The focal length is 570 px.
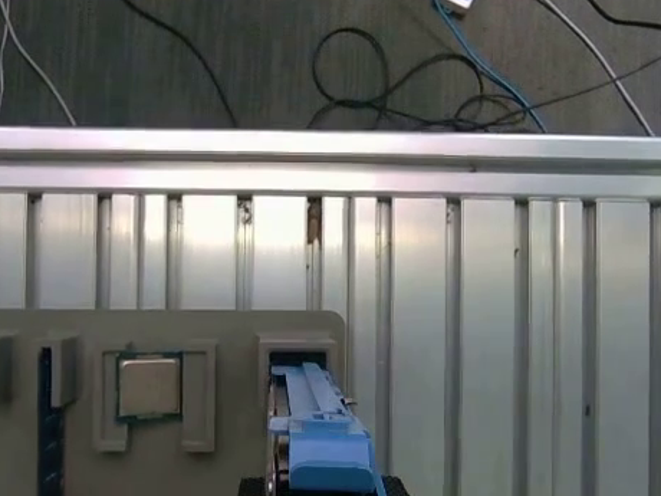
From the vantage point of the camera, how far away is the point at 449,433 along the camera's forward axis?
0.329 metres

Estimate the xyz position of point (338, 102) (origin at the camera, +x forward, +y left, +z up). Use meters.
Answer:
(1.207, -0.014, 0.299)

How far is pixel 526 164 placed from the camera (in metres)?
0.346

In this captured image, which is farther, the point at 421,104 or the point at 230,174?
the point at 421,104

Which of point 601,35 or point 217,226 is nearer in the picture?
point 217,226

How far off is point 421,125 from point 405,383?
37.90 inches

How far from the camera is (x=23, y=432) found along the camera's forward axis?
0.292m

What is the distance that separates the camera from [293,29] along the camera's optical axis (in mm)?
1209

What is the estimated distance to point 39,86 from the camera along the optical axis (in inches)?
45.20

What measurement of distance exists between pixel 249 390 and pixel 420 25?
3.609 ft

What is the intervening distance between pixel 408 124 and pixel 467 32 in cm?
23.4

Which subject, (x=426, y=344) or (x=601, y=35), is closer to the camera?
(x=426, y=344)

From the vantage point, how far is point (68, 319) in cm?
29.9

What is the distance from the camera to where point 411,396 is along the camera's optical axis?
32.6 centimetres

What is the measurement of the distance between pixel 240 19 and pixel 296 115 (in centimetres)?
23.2

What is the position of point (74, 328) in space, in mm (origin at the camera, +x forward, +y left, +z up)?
(299, 140, -44)

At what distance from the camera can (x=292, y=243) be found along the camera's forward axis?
327mm
